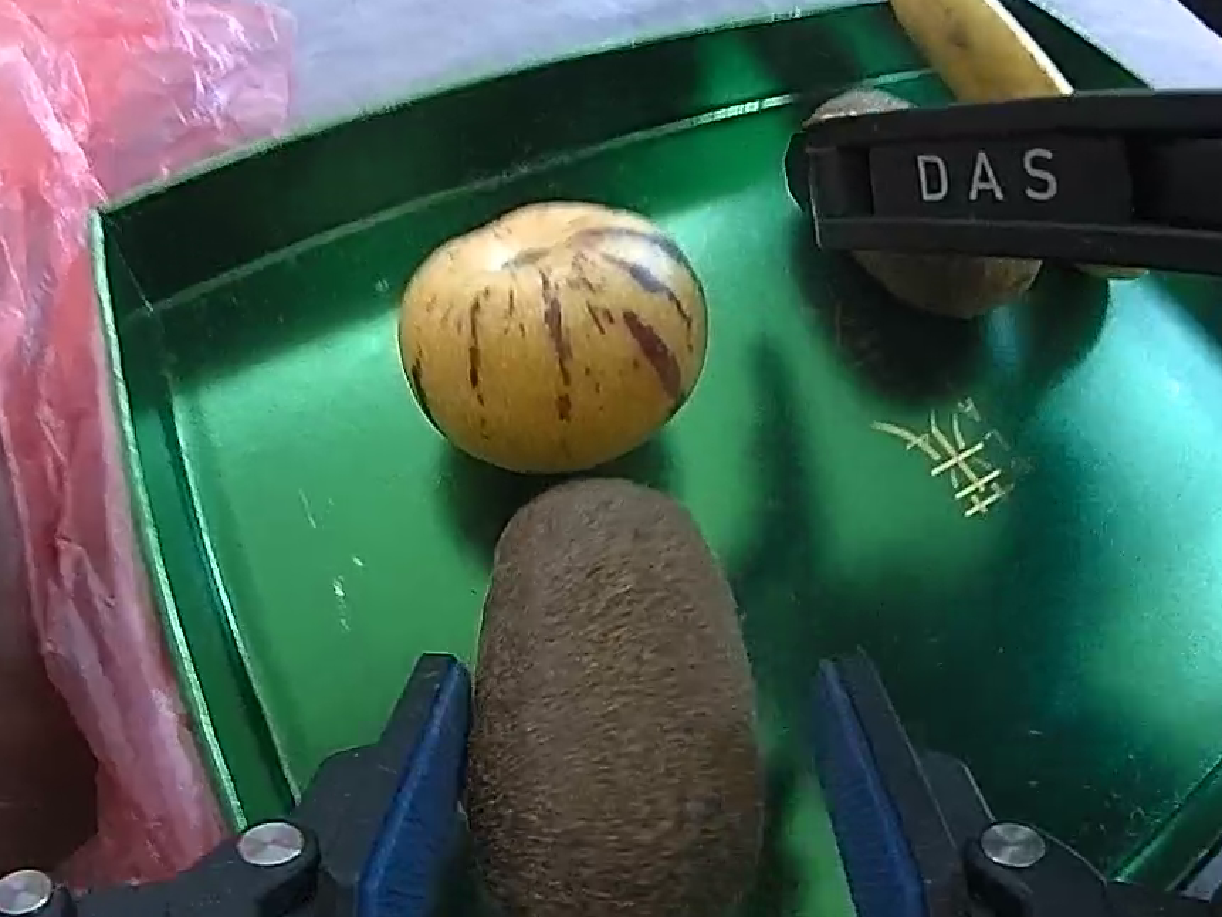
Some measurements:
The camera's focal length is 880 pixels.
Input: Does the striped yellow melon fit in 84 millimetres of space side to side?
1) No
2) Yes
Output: 2)
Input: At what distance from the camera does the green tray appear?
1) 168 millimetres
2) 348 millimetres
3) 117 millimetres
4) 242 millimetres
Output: 1)
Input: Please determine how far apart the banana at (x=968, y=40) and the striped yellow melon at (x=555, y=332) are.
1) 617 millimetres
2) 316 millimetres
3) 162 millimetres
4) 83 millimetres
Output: 3)
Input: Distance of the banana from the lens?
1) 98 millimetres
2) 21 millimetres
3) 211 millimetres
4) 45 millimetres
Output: 3)
